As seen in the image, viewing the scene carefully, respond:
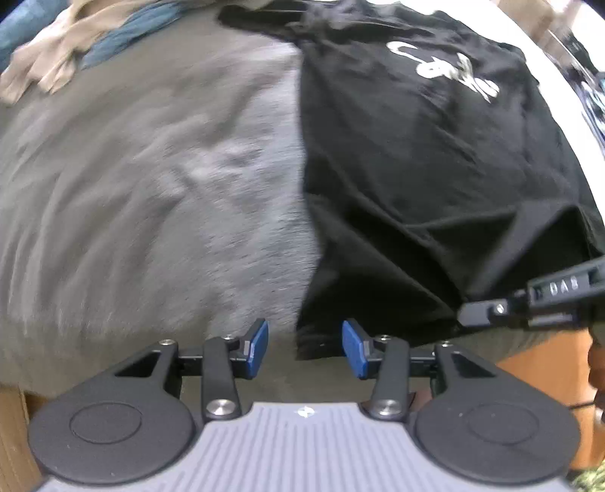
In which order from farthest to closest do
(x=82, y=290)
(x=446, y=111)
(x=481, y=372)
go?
1. (x=446, y=111)
2. (x=82, y=290)
3. (x=481, y=372)

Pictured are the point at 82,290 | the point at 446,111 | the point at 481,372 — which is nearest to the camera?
the point at 481,372

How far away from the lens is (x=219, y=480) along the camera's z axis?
0.038 m

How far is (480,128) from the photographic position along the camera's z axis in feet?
0.802

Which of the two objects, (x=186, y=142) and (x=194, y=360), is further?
(x=186, y=142)

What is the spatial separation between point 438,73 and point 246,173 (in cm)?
26.3

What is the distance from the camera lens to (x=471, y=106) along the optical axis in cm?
25.1

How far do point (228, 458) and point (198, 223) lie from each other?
6.99 inches

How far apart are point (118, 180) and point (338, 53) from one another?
258 mm

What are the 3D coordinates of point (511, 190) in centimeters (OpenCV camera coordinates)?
(21.5, -7.4, 22.8)

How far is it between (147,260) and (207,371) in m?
0.146

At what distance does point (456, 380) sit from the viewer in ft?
0.219

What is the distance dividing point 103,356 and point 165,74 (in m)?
0.292

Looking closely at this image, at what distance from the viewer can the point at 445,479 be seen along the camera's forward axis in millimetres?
36

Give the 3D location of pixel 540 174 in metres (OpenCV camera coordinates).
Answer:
(0.289, -0.108, 0.243)

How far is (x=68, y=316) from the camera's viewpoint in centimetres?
17.9

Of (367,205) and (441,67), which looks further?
(441,67)

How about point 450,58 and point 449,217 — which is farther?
point 450,58

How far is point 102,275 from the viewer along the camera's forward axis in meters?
0.183

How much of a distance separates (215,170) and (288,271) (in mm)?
100

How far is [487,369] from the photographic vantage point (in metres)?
0.070

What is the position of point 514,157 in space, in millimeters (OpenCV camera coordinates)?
(243, -121, 242)

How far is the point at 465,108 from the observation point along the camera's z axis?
0.813 feet
